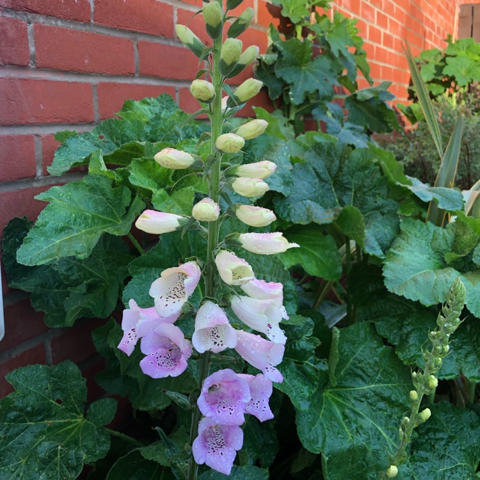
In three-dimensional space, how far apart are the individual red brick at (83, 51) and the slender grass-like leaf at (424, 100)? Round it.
Roughly 3 ft

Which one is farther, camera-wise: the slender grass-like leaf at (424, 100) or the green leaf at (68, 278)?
The slender grass-like leaf

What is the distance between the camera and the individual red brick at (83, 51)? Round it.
Roughly 4 ft

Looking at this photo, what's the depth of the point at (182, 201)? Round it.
Roughly 4 ft

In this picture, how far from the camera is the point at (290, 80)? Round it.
Roughly 6 ft

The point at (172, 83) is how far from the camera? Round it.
Roughly 5 ft

